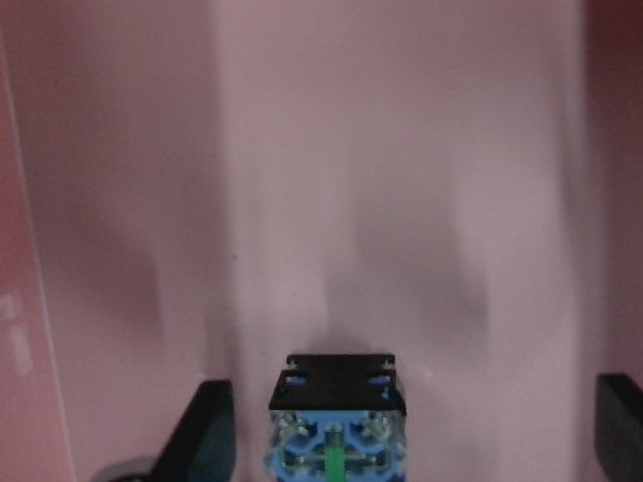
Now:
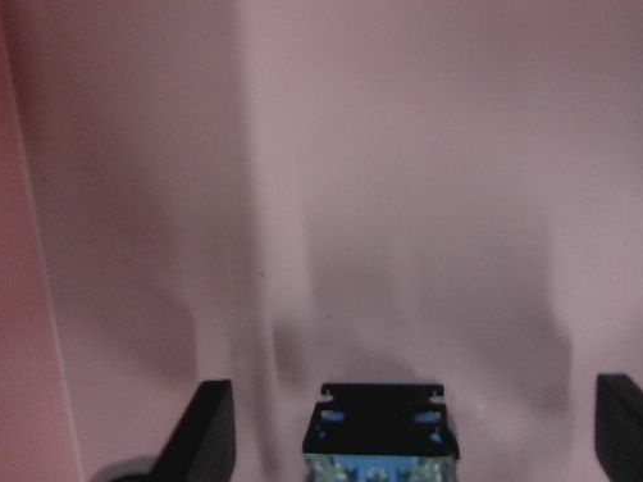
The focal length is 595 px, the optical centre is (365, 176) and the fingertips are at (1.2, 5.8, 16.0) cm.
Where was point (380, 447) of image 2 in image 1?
[337, 404]
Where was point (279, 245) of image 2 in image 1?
[249, 232]
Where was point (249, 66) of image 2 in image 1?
[221, 72]
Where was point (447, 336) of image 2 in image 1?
[397, 311]
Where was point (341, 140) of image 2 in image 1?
[301, 138]
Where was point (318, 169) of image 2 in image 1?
[281, 164]
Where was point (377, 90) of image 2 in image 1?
[329, 93]
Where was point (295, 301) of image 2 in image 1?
[263, 282]
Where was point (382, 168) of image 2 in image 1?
[336, 162]
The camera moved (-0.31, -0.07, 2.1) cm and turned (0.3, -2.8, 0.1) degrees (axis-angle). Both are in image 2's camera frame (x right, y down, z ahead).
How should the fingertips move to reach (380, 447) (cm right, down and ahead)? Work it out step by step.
In image 1: (337, 404)
Lens distortion: small
Corrected for the turn = (337, 404) rotated by (-0.3, 2.8, -0.1) degrees = (366, 407)
Shift in y = 407 - 447 = -40 px
Pixels from centre = 407 - 176 = 231 px
Depth = (focal length * move down - pixels from centre * move ahead) / shift = (595 * (-0.07) - 231 * 2.1) / (-40) = (-41.65 - 485.1) / (-40) = -526.75 / (-40) = 13.2 cm
Right of the camera = (x - centre x) * depth / focal length = (380 - 365) * 13.2 / 595 = 0.3 cm
Down from the camera = (y - centre y) * depth / focal length = (447 - 176) * 13.2 / 595 = 6.0 cm
Offset = (right, down, depth) - fingertips = (0.3, 6.0, 13.2) - (1.2, 5.8, 16.0) = (-0.9, 0.2, -2.8) cm
Between the fingers? maybe
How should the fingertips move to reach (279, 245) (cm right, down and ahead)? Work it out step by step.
In image 1: (249, 232)
Lens distortion: small, but the parallax is too slight for a reliable depth
Estimated depth: about 15.0 cm
Right of the camera = (x - centre x) * depth / focal length = (279 - 365) * 15.0 / 595 = -2.2 cm
Down from the camera = (y - centre y) * depth / focal length = (245 - 176) * 15.0 / 595 = 1.7 cm
Offset = (right, down, depth) - fingertips = (-2.2, 1.7, 15.0) - (1.2, 5.8, 16.0) = (-3.4, -4.1, -1.0) cm
Between the fingers? no
